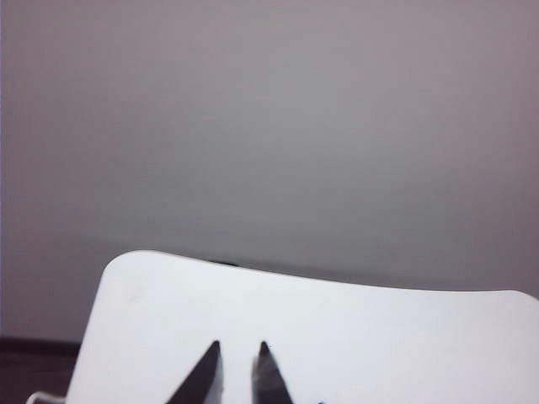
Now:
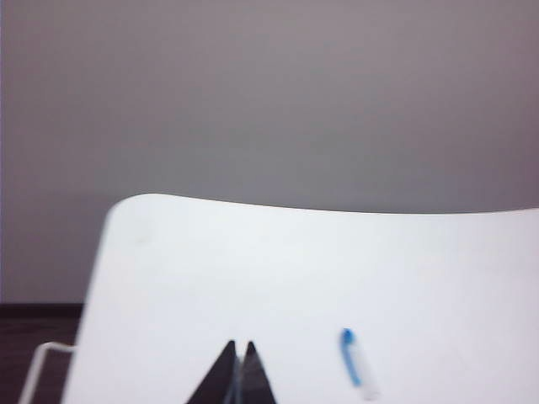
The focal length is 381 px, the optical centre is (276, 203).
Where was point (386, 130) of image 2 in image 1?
[371, 201]
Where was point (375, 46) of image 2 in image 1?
[364, 127]
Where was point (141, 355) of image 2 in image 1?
out of view
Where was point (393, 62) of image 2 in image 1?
[380, 142]
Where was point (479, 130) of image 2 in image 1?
[458, 207]
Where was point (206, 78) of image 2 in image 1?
[208, 142]
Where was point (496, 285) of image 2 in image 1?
[462, 369]
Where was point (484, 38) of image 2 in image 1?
[464, 128]
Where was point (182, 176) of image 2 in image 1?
[174, 227]
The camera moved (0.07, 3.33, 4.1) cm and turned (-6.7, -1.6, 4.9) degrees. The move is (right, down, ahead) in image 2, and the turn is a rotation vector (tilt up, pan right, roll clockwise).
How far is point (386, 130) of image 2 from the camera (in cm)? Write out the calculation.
Same point in image 1: (371, 201)
Lens distortion: small
Without the rotation = (371, 201) rotated by (6.7, 1.6, -4.9) degrees = (381, 147)
Parallax in y = 147 − 130 = 17 px
Pixels from centre = 147 − 203 = -56 px
Depth = (focal length × move down − pixels from centre × move ahead) ÷ parallax = (381 × 3.33 − (-56) × 4.1) ÷ 17 = (1268.73 − (-229.6)) ÷ 17 = 1498.33 ÷ 17 = 88.1 cm
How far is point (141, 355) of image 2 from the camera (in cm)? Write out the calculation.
Same point in image 1: out of view, so can't triangulate
Depth by eye ≈ 30.9 cm
